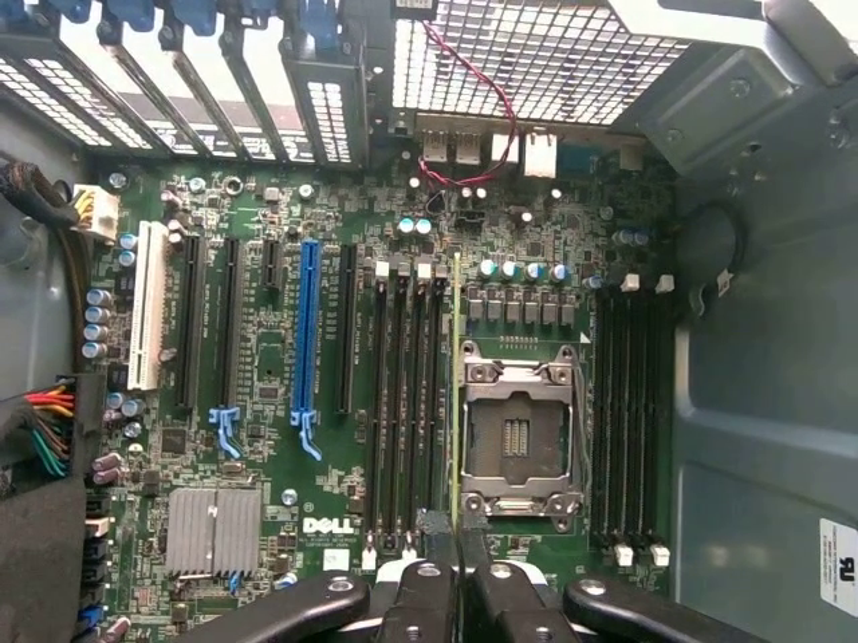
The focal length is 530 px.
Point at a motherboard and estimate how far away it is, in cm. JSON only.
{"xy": [338, 355], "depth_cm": 28.6}
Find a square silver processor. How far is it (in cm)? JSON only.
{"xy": [212, 529], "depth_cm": 27.2}
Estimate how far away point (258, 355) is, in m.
0.286
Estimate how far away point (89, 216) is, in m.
0.257
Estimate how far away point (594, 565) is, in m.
0.295
